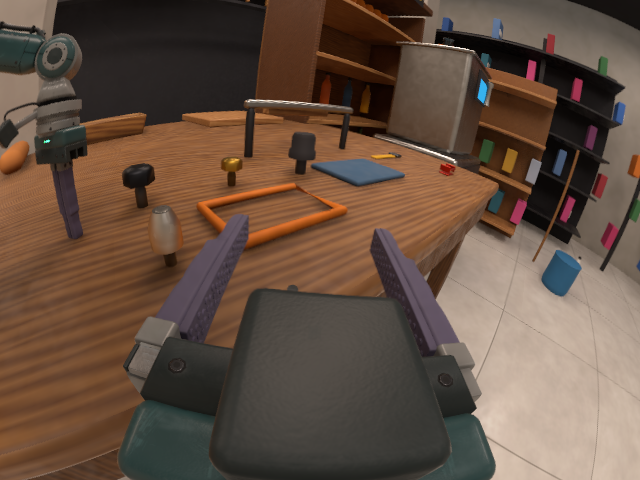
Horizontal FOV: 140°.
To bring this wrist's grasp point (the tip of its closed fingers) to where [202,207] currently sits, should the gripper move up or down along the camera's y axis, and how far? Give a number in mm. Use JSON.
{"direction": "up", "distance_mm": 41}

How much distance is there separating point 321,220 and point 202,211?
0.556ft

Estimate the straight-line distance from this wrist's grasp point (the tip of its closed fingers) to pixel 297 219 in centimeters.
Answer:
17.8

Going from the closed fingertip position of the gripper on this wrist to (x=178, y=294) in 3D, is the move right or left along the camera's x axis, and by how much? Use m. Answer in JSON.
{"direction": "left", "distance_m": 0.047}

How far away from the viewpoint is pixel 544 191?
3015mm

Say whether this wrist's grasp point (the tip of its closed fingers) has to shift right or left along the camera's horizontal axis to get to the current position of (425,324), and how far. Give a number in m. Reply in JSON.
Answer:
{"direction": "right", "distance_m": 0.046}

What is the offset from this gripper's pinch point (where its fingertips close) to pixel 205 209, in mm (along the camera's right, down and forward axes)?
(-152, -38, 169)

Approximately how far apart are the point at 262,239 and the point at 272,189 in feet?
0.520

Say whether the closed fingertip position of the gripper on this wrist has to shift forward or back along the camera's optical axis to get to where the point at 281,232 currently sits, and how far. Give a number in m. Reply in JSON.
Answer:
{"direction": "forward", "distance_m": 0.152}

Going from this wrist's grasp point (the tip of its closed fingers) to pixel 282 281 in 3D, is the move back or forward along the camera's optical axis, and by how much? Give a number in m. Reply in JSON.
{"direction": "forward", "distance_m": 0.089}

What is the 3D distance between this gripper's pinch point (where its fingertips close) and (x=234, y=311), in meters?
0.106

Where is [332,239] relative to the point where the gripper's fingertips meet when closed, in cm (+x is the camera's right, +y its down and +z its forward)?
(2.2, 0.4, 17.3)

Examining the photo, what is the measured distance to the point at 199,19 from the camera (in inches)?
133.80

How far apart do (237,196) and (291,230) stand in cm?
12.3

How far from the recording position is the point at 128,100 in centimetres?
336.6

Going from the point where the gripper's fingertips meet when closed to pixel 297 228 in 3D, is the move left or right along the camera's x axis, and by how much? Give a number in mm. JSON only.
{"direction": "left", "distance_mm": 23}

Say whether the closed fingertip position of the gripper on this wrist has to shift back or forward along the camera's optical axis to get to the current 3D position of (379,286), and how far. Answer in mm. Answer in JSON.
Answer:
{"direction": "forward", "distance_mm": 134}

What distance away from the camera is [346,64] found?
1523 mm

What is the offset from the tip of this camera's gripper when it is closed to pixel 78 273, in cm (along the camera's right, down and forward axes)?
(-26.6, 4.2, 3.6)

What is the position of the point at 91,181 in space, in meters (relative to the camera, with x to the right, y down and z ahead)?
(-0.520, -0.133, 0.427)
